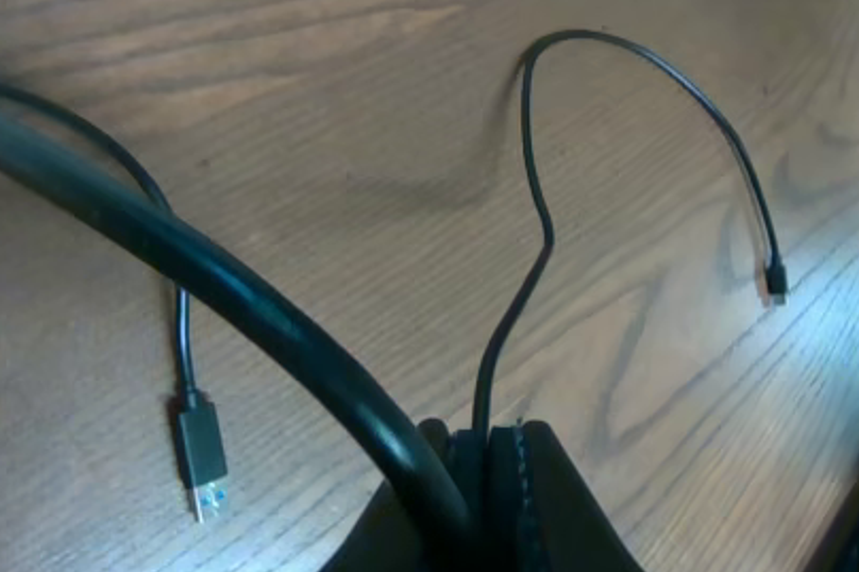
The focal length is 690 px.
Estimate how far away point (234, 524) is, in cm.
25.1
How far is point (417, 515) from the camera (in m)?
0.067
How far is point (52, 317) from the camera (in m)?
0.238
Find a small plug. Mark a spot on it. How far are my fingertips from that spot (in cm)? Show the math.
Where the fingertips would meet: pixel (480, 464), depth ≈ 9.5 cm
Small plug: pixel (200, 460), depth ≈ 24.8 cm
Forward = object depth − fingertip depth = 24.8 − 9.5 = 15.3 cm
Right of the fingertips ≈ -10.3 cm
Down from the fingertips ≈ 5.3 cm
Total distance = √(forward² + right² + down²) = √(15.3² + (-10.3)² + 5.3²) = 19.2 cm
